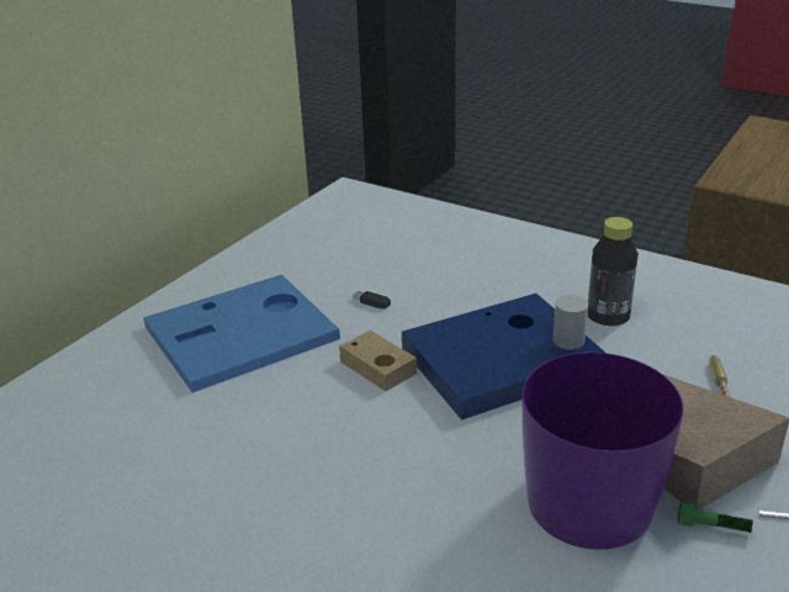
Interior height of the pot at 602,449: 11.2cm
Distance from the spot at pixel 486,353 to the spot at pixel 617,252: 18.6cm
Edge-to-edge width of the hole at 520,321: 2.9cm
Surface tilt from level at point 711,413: 16 deg
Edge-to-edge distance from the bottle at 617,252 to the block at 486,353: 4.5cm
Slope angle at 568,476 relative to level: 86 deg
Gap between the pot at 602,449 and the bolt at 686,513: 1.8cm
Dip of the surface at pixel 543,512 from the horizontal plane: 83 deg
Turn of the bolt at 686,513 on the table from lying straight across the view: 18 deg
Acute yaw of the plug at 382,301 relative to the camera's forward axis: 58 deg
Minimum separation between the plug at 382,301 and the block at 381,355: 7.4cm
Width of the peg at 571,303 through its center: 3.4cm
